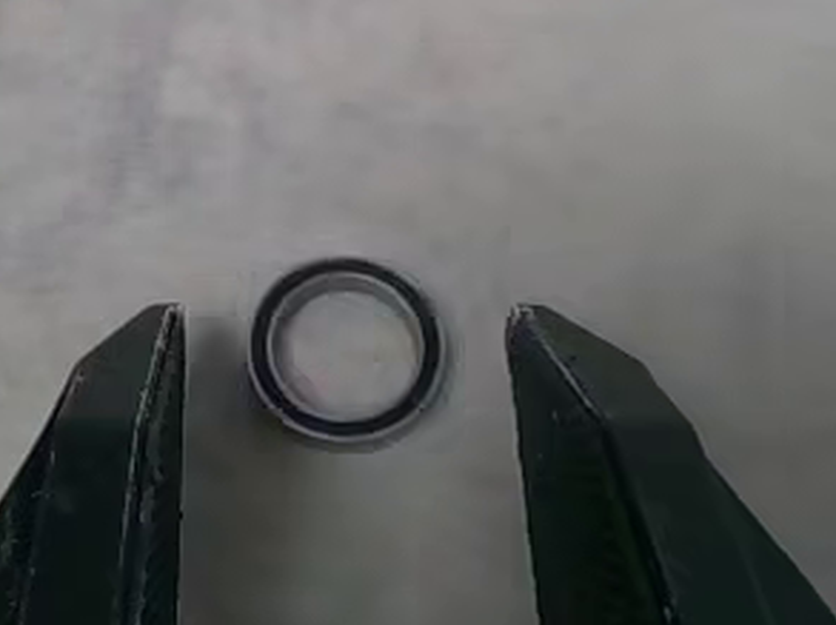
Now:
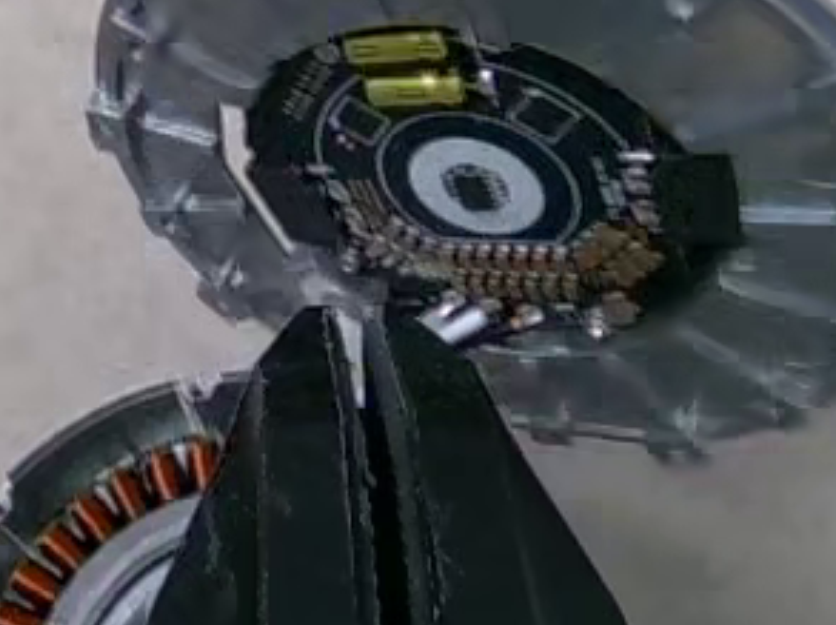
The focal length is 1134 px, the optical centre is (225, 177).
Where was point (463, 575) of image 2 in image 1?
on the gripper
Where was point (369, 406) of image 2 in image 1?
on the gripper
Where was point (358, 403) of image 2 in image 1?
on the gripper
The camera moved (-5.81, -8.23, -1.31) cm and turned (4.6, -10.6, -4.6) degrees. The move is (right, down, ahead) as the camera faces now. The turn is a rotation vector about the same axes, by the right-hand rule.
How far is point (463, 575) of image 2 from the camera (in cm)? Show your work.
In image 1: it moves with the camera, so can't triangulate
Depth by eye ≈ 6.7 cm
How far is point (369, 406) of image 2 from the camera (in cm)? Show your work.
In image 1: it moves with the camera, so can't triangulate
Depth by eye ≈ 8.7 cm
